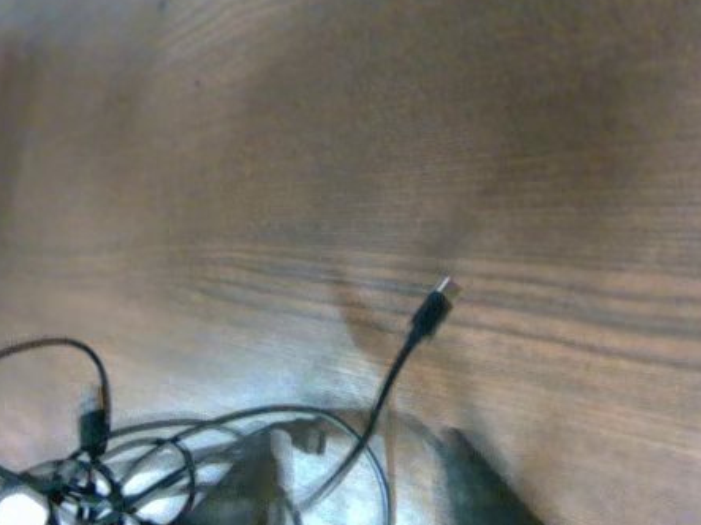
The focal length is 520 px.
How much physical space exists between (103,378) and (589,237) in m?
0.444

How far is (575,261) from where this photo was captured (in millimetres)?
178

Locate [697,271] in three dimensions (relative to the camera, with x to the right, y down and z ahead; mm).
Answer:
(106, 3, 153)

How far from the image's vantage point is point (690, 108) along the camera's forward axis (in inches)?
5.99

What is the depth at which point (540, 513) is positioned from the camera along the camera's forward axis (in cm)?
19.0

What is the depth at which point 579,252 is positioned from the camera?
17.7 cm

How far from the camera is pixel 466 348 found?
8.27 inches

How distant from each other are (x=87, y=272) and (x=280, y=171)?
29.7 centimetres

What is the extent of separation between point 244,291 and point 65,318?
12.76 inches

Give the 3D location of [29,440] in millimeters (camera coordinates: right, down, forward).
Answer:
(-398, 221, 645)

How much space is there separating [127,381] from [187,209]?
0.176 meters

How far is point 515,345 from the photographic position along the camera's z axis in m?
0.195

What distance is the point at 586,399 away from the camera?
6.96 inches

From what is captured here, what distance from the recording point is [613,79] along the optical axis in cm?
16.7

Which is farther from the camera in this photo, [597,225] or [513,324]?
[513,324]

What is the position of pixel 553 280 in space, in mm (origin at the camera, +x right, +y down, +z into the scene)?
(74, 7, 184)

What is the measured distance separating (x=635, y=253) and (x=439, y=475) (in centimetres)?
12.3

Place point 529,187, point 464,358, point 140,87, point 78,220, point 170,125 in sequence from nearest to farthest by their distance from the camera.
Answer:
point 529,187
point 464,358
point 170,125
point 140,87
point 78,220

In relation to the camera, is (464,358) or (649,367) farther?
(464,358)

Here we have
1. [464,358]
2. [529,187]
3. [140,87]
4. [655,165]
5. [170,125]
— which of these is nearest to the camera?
[655,165]

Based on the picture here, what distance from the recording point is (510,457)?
0.647 ft

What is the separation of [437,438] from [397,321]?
54 millimetres
